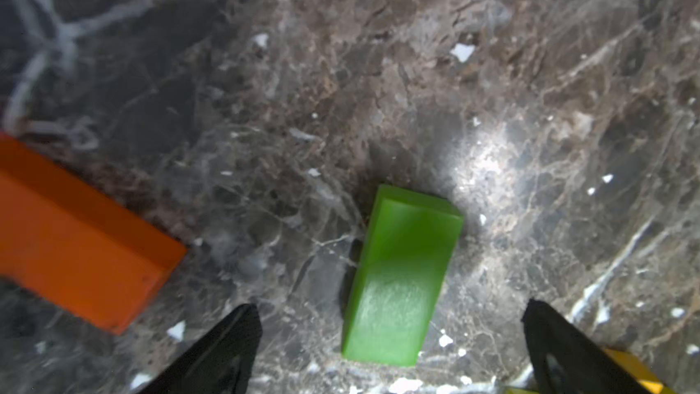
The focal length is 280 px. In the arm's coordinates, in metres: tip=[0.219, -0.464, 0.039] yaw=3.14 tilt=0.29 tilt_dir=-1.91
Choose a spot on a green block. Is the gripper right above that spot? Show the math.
Green block: at (404, 281)
Spot straight below the gripper: (387, 306)
Error right in the picture: about 0.006 m
Error up in the picture: about 0.009 m
Picture right, in the arm's axes = (cos(yaw), sin(yaw)) = (cos(3.14), sin(3.14)) = (-1.000, 0.002)
Picture up, in the arm's axes = (-sin(yaw), cos(yaw)) = (-0.002, -1.000)
Move = error right * picture right + error up * picture up = 0.006 * (-1.000, 0.002) + 0.009 * (-0.002, -1.000) = (-0.006, -0.009) m
Target = tip + move = (0.219, -0.464) + (-0.006, -0.009) = (0.213, -0.473) m
Length of the move = sqrt((-0.006)^2 + (-0.009)^2) = 0.011 m
Lined up (within 0.02 m)? 0.011 < 0.02, so yes
